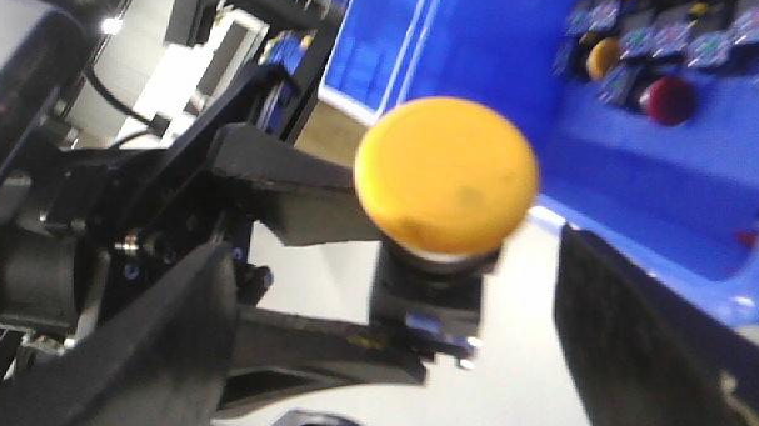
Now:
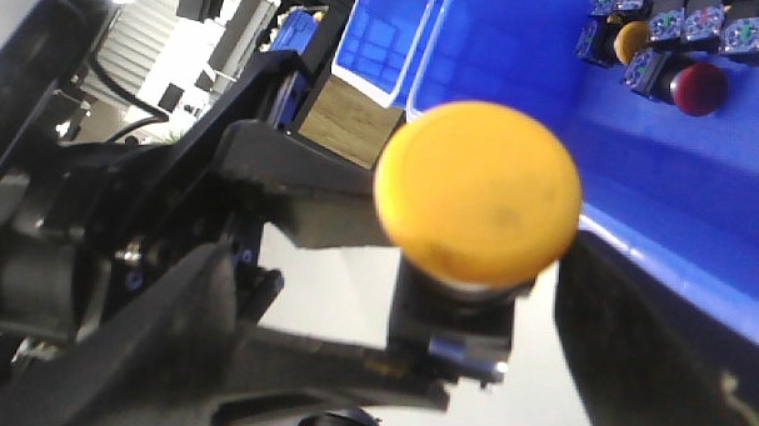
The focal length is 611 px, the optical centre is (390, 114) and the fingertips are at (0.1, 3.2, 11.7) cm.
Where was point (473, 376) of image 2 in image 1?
[448, 352]
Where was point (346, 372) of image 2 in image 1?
[331, 347]
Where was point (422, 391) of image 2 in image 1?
[400, 362]
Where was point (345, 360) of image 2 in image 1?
[330, 335]
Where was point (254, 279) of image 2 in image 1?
[244, 275]
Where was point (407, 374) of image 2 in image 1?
[386, 346]
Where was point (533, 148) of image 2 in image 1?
[495, 137]
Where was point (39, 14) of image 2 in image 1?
[44, 26]
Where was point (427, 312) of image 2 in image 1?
[403, 289]
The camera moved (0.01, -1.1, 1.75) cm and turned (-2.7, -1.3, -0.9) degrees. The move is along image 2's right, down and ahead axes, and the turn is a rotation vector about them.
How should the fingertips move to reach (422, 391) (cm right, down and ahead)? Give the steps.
Same point in image 1: (400, 362)
Lens distortion: small
Without the rotation = (400, 362) rotated by (2.7, 1.3, 0.9) degrees = (410, 329)
Parallax in y = 329 - 391 = -62 px
Pixels from centre = 329 - 114 = 215 px
Depth = (focal length * move down - pixels from centre * move ahead) / parallax = (611 * (-1.1) - 215 * 1.75) / (-62) = (-672.1 - 376.25) / (-62) = -1048.35 / (-62) = 16.9 cm
Right of the camera = (x - centre x) * depth / focal length = (422 - 390) * 16.9 / 611 = 0.9 cm
Down from the camera = (y - centre y) * depth / focal length = (391 - 114) * 16.9 / 611 = 7.7 cm
Offset = (right, down, depth) - fingertips = (0.9, 7.7, 16.9) - (0.1, 3.2, 11.7) = (0.8, 4.5, 5.2) cm
Would the fingertips close on that exact spot? no
